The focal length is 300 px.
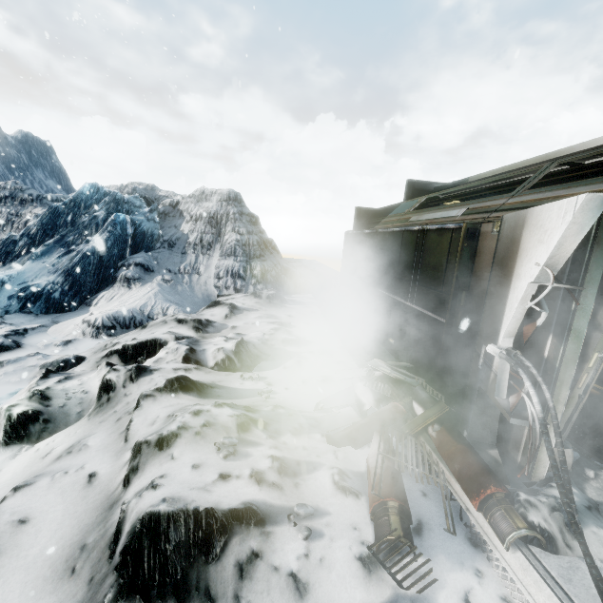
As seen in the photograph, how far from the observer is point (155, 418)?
3.96m

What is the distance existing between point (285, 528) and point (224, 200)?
50.1ft

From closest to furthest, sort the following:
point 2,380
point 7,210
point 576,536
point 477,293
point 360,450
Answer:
point 576,536 < point 360,450 < point 477,293 < point 2,380 < point 7,210

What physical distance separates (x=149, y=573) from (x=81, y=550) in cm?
83

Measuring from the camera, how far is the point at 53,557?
263 centimetres

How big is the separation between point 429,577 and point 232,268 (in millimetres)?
12334

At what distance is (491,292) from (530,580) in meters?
2.53

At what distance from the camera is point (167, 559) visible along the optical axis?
2318 mm

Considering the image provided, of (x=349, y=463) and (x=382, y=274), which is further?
(x=382, y=274)

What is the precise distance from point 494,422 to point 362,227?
26.0ft

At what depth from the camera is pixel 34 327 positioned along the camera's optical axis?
30.4 feet

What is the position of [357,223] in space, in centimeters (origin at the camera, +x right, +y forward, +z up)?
(206, 1125, 290)

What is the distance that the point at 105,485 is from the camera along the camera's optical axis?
3.20 meters

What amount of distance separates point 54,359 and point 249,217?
1066 cm

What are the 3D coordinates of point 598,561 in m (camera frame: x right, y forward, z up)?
(2.31, 2.36, -2.02)

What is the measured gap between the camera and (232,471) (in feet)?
9.69

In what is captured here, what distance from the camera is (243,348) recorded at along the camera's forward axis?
6310 millimetres

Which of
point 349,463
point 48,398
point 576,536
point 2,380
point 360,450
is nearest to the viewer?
point 576,536

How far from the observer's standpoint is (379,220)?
31.2 feet

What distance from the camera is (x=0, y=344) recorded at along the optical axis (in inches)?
303

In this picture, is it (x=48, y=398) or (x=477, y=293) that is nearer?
(x=477, y=293)

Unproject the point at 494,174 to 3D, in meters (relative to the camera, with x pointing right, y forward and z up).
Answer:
(5.18, 8.20, 3.42)

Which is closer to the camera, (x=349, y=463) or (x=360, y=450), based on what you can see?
(x=349, y=463)
